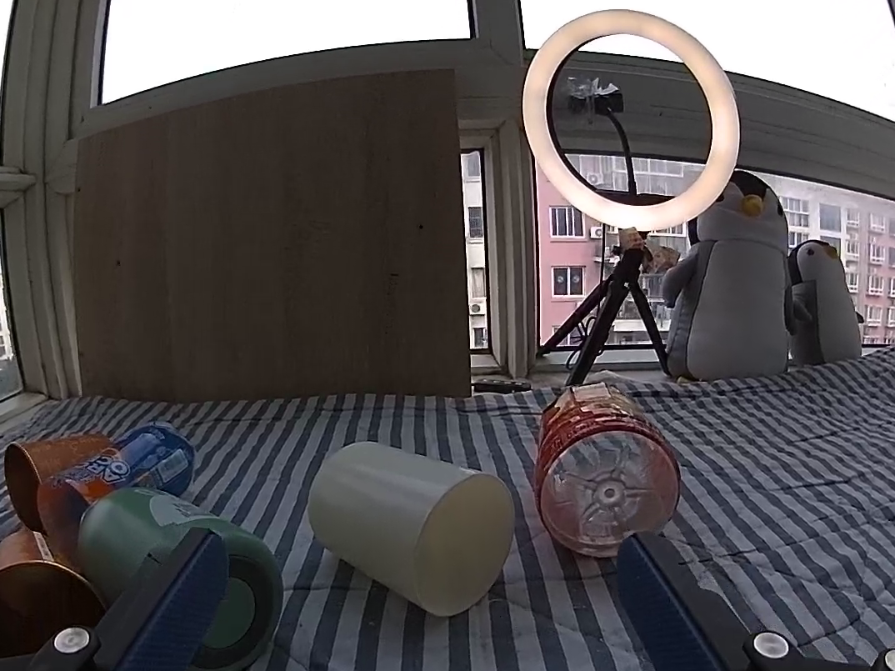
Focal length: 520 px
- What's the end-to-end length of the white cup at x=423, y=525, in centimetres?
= 11
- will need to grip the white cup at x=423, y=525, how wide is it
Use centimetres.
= 7
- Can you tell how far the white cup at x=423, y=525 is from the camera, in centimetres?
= 21
